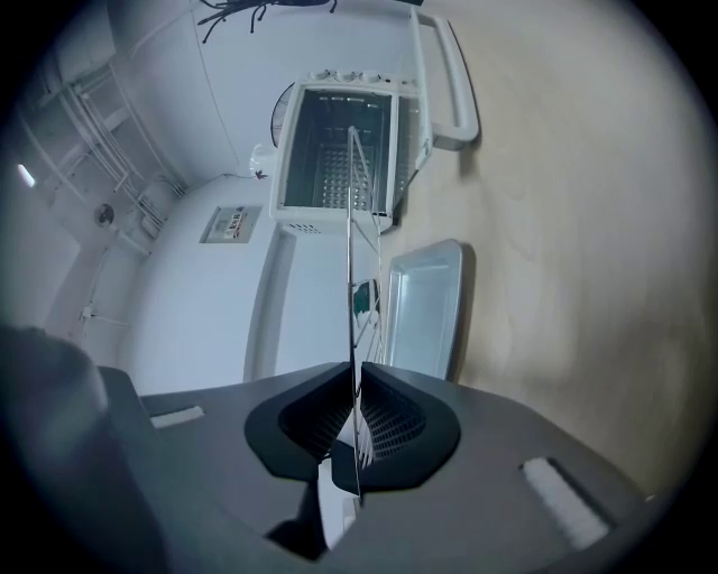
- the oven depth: 0.511 m.
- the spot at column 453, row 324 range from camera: 0.143 m.
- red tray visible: No.
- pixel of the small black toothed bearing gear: Small black toothed bearing gear not found.
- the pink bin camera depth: Not in the image.
